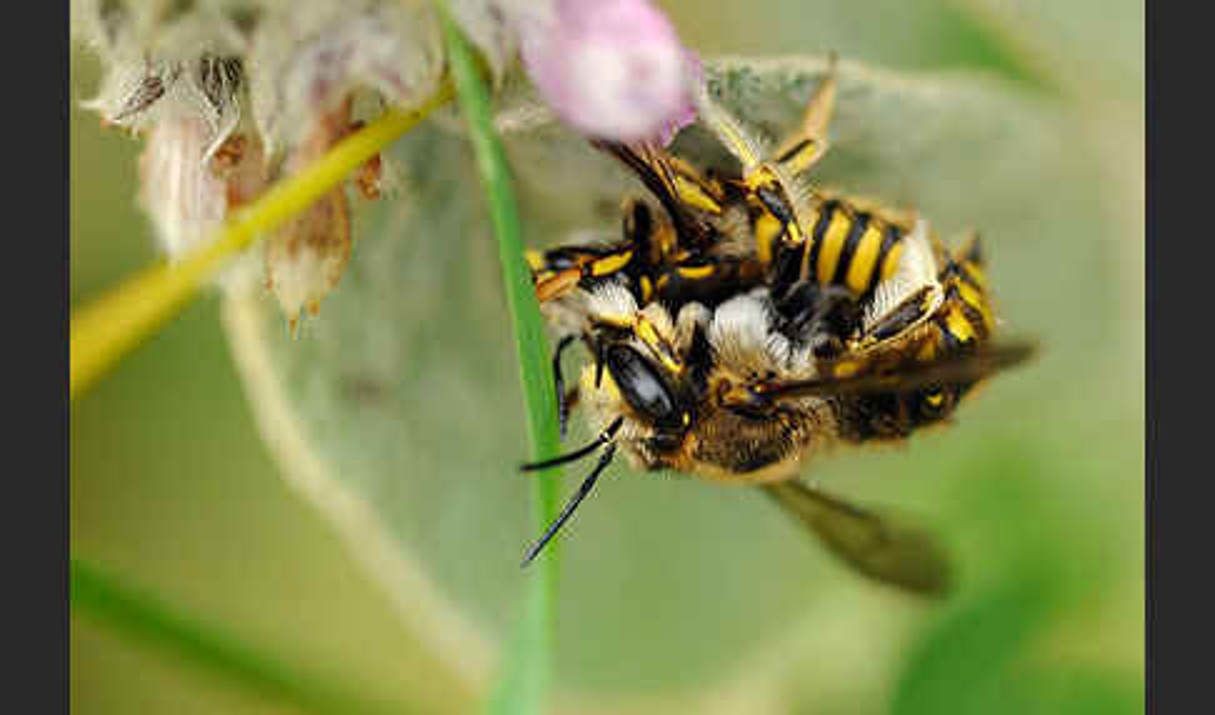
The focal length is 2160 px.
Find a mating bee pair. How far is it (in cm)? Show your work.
Location: (766, 333)
Edges: (536, 253), (951, 408)
Size in the image = √((951 - 536)² + (408 - 253)²) = 443 px
Actual size ≈ 1.4 cm
Distance from the camera = focal length · actual size / size in the image = 2160 · 1.4 / 443 = 6.8 cm
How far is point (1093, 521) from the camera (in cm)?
9.1
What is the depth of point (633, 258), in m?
0.068
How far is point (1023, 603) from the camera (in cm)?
8.9
